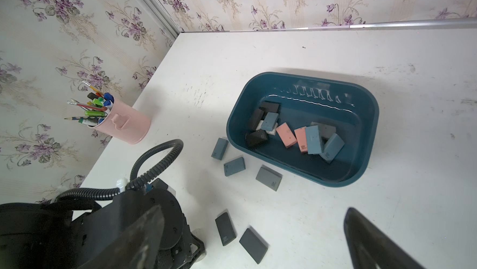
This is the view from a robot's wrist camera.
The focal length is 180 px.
Query: Sideways distance, fingertips to the blue eraser @ column 315, row 143?
[A] 4 inches left [B] 4 inches right
Result: B
Query: Compute the up-down displacement of the dark eraser @ column 252, row 244 from the gripper's pointing axis in the tool frame.
[A] 9 inches down [B] 9 inches up
Result: A
Query: How far ahead of the fingertips is the dark eraser @ column 252, row 244, measured along the gripper's pointing direction?
[A] 5 inches [B] 10 inches [C] 20 inches [D] 2 inches
Result: A
Query: How far forward, along the gripper's axis, is the blue eraser @ column 315, row 143 from the tips of the jaws?
[A] 2 inches [B] 8 inches [C] 4 inches [D] 1 inch
Result: B
